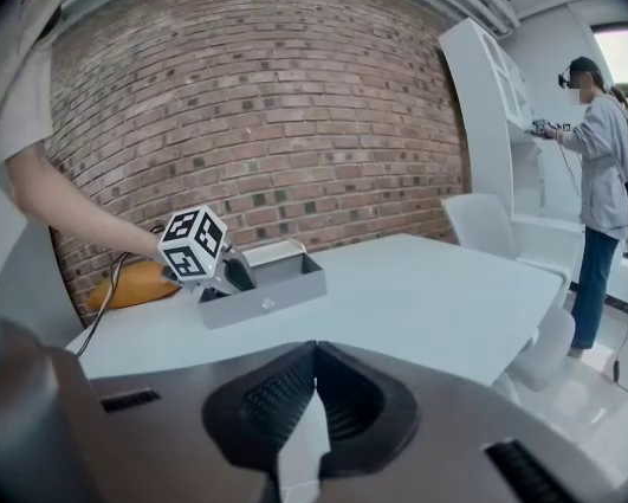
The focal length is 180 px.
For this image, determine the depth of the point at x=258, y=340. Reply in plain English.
The range from the camera to the point at x=258, y=340 is 25.4 centimetres.
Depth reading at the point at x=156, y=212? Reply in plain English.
Looking through the camera, the point at x=156, y=212 is about 51.4 centimetres away.
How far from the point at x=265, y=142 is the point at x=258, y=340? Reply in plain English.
Measured in 3D, the distance from the point at x=258, y=340 to the point at x=265, y=142 is 61.1 centimetres.
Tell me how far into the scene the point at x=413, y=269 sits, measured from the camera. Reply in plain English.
Measured from the camera, the point at x=413, y=269 is 39.8 centimetres away.
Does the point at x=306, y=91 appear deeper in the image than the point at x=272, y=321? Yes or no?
yes
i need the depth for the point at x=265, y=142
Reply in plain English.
The point at x=265, y=142 appears at a camera distance of 56.2 centimetres.
